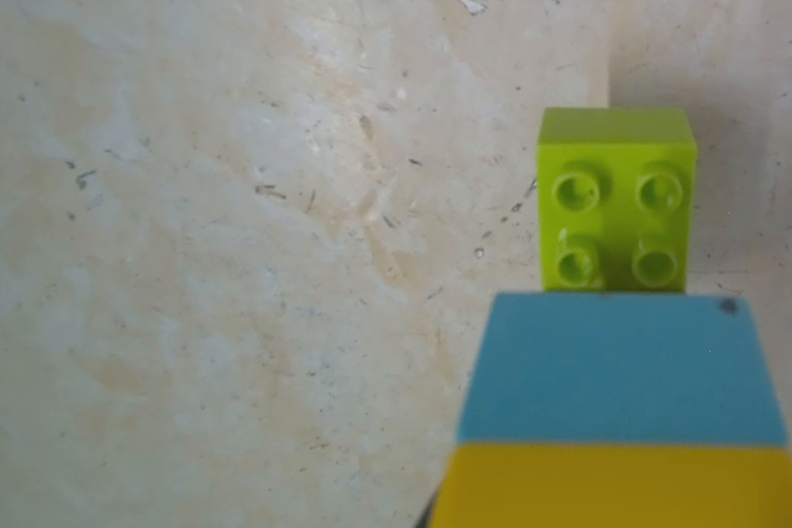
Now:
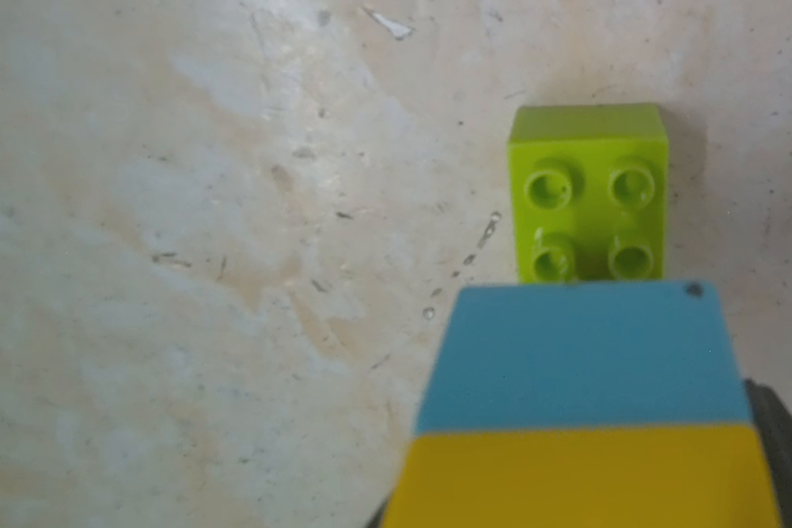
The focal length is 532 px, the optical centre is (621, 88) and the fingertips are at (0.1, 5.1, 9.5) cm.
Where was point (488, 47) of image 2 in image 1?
[546, 24]
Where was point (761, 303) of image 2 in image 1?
[765, 262]
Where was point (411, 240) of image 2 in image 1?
[470, 187]
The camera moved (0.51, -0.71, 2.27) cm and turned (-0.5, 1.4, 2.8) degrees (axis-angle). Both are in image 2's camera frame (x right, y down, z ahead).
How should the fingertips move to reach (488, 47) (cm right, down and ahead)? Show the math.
Same point in image 1: (546, 24)
Lens distortion: small
With the camera's turn undone = (546, 24) rotated by (0.5, -1.4, -2.8) degrees = (529, 23)
Parallax in x = 529 - 488 = 41 px
Pixels from centre = 529 - 621 = -92 px
Depth = (focal length * move right - pixels from centre * move ahead) / parallax = (532 * 0.51 - (-92) * 2.27) / 41 = (271.32 - (-208.84)) / 41 = 480.16 / 41 = 11.7 cm
Right of the camera = (x - centre x) * depth / focal length = (488 - 621) * 11.7 / 532 = -2.9 cm
Down from the camera = (y - centre y) * depth / focal length = (47 - 88) * 11.7 / 532 = -0.9 cm
Offset = (right, down, depth) - fingertips = (-2.9, -0.9, 11.7) - (0.1, 5.1, 9.5) = (-3.0, -6.0, 2.2) cm
Between the fingers? no
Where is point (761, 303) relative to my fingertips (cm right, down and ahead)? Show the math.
Same point in image 1: (765, 262)
Lens distortion: small
With the camera's turn undone = (765, 262) rotated by (0.5, -1.4, -2.8) degrees = (759, 249)
Parallax in y = 249 - 303 = -54 px
Pixels from centre = 249 - 88 = 161 px
Depth = (focal length * move down - pixels from centre * move ahead) / parallax = (532 * (-0.71) - 161 * 2.27) / (-54) = (-377.72 - 365.47) / (-54) = -743.19 / (-54) = 13.8 cm
Right of the camera: about 3.6 cm
Down from the camera: about 5.2 cm
Offset = (right, down, depth) - fingertips = (3.6, 5.2, 13.8) - (0.1, 5.1, 9.5) = (3.5, 0.1, 4.3) cm
Between the fingers? no
